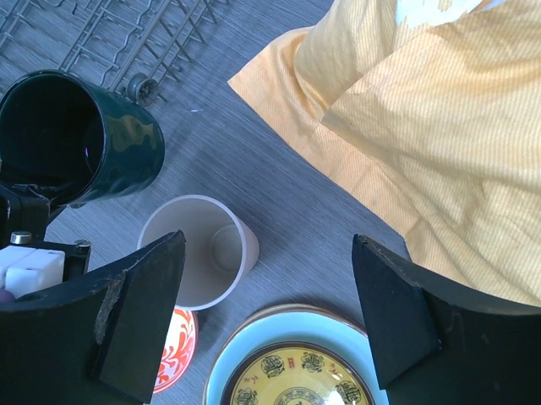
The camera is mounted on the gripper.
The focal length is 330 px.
Tell me the sideways distance I'd have to cover to line up with the yellow-and-dark patterned plate @ column 292, row 373.
right by 2.3 cm
If the hand keeps moving straight where it points, how far until the fingertips are level with the dark green mug @ column 79, row 145?
13.4 cm
left or right to line up w/ the dark green mug @ column 79, row 145?
left
